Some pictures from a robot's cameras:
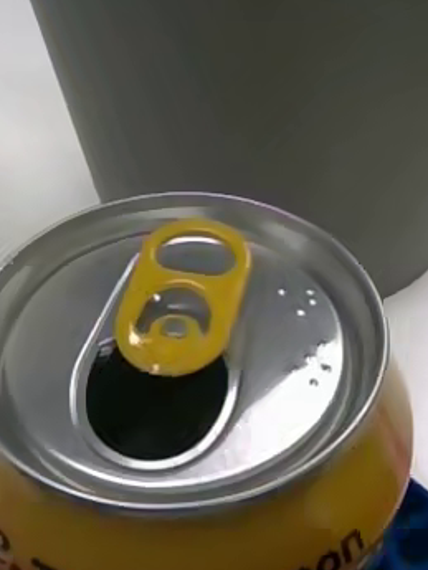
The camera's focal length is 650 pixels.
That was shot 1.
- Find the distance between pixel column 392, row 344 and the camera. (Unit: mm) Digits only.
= 249
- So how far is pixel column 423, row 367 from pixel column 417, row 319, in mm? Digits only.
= 24
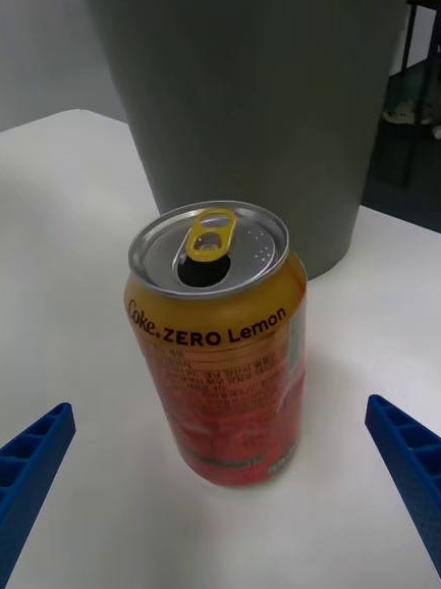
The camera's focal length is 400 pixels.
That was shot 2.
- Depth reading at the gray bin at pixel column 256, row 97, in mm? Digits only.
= 209
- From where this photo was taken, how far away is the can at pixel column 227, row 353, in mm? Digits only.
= 126
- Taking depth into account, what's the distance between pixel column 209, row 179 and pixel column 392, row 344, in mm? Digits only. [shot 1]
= 95
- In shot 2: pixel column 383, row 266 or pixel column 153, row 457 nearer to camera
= pixel column 153, row 457
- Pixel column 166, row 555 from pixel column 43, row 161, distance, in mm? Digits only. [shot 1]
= 318
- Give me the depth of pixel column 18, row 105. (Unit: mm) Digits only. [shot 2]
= 1347
